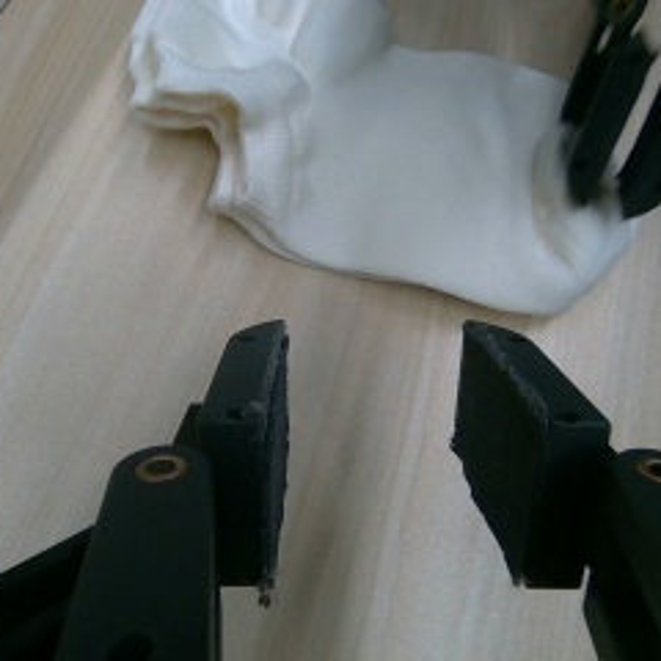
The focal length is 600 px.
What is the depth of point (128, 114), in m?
0.180
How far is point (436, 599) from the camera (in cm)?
14.5
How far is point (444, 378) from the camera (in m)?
0.163
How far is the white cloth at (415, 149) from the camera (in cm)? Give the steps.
Real size ≈ 14.2 cm
Edges: (137, 85), (612, 195)
Apparent size = √((612 − 137)² + (195 − 85)²) = 488 px
Distance = focal length × real size / apparent size = 600 × 14.2 / 488 = 17.5 cm
